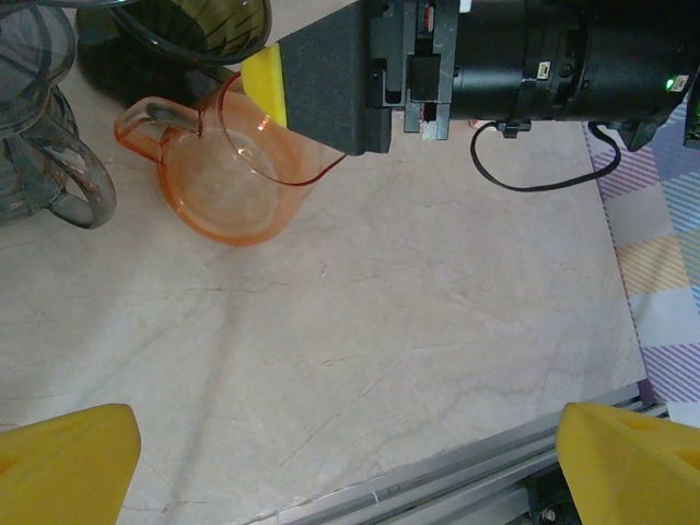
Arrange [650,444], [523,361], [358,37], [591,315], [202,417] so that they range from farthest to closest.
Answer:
1. [591,315]
2. [523,361]
3. [202,417]
4. [358,37]
5. [650,444]

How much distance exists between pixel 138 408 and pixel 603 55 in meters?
0.295

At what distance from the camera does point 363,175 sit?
399mm

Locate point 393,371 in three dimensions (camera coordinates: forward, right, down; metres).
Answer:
(0.364, 0.042, 0.091)

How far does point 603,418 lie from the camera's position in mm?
79

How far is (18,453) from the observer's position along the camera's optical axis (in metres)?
0.069

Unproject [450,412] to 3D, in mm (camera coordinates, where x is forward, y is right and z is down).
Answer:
(393, 98, 137)

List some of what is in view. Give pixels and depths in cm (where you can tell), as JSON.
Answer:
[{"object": "metal rail", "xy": [459, 481], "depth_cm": 38.4}, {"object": "orange dripper", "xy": [224, 175]}]

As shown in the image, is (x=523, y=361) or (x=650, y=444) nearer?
(x=650, y=444)

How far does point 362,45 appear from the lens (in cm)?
17.0

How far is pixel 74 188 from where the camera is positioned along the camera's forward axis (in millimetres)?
252

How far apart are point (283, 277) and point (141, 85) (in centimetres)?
16.4

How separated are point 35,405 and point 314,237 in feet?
0.689

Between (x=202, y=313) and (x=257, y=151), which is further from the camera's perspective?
(x=257, y=151)

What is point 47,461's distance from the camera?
0.066 m

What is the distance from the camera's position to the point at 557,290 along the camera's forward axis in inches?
22.21

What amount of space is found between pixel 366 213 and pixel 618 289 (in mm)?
520

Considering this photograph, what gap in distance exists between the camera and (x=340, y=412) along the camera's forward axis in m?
0.324
